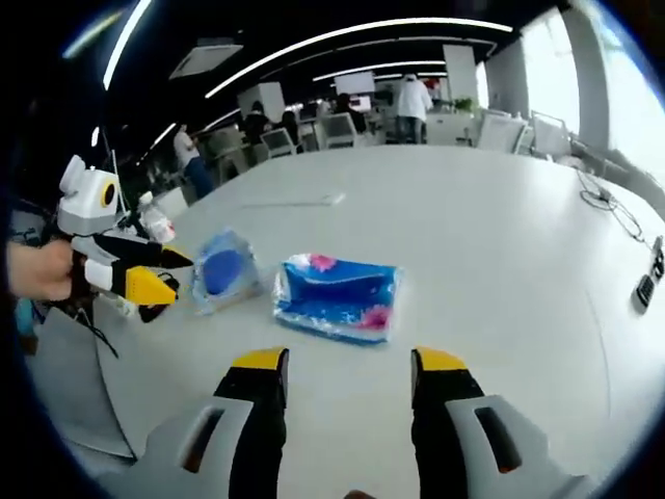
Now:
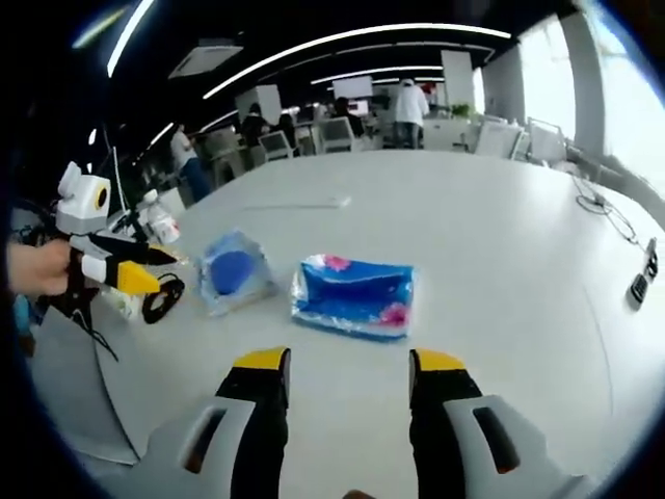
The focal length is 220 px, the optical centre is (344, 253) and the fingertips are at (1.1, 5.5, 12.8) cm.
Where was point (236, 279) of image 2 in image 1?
[225, 278]
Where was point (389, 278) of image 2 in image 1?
[370, 279]
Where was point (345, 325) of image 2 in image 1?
[325, 327]
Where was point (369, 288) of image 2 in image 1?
[349, 289]
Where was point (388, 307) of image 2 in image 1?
[370, 308]
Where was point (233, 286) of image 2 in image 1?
[222, 286]
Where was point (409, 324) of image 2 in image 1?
[389, 328]
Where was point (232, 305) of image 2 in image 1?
[217, 305]
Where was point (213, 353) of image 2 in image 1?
[202, 353]
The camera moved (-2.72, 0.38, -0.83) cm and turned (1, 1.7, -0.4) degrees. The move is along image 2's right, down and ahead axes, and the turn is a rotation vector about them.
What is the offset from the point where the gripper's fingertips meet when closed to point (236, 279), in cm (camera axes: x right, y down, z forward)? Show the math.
In image 1: (225, 278)
Lens distortion: too large to triangulate
Depth by eye ~ 30.1 cm
Right of the camera ~ -16.3 cm
Down from the camera ~ 3.8 cm
From the fingertips = (right, down, depth) - fingertips = (-16.3, 3.8, 30.1) - (1.1, 5.5, 12.8) = (-17.4, -1.7, 17.3) cm
If I closed now, would that point be between the fingertips? no
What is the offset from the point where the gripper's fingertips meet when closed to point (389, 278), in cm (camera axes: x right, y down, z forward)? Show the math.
In image 1: (370, 279)
Lens distortion: small
Without the rotation = (370, 279) rotated by (-1, -1.7, 0.4) degrees = (363, 283)
Disparity in x = 363 - 389 = -26 px
Pixels from centre = 363 - 344 = 19 px
Depth = (focal length * move right - pixels from centre * move ahead) / disparity = (220 * (-2.72) - 19 * (-0.83)) / (-26) = (-598.4 - (-15.77)) / (-26) = -582.63 / (-26) = 22.4 cm
Right of the camera = (x - centre x) * depth / focal length = (389 - 344) * 22.4 / 220 = 4.6 cm
Down from the camera = (y - centre y) * depth / focal length = (278 - 253) * 22.4 / 220 = 2.5 cm
From the fingertips = (right, down, depth) - fingertips = (4.6, 2.5, 22.4) - (1.1, 5.5, 12.8) = (3.5, -3.0, 9.6) cm
If I closed now, would that point be between the fingertips? no
